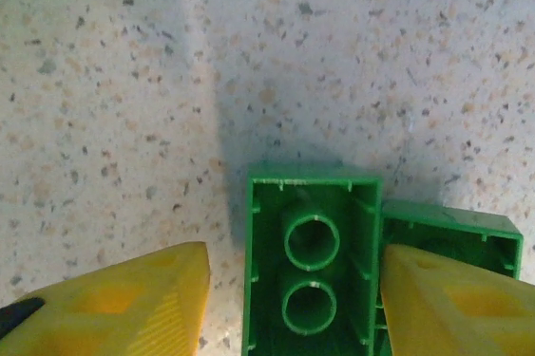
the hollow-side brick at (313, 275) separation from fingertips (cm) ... 0.6
